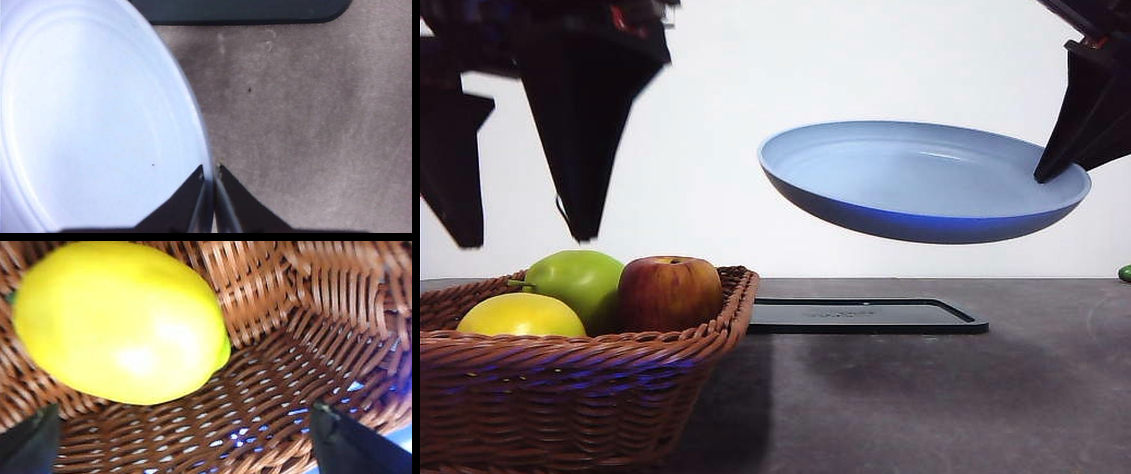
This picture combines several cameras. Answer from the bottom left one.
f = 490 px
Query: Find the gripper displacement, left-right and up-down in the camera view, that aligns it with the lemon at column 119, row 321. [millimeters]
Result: 23 millimeters to the left and 13 millimeters up
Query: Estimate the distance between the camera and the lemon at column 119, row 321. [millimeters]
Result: 165 millimeters
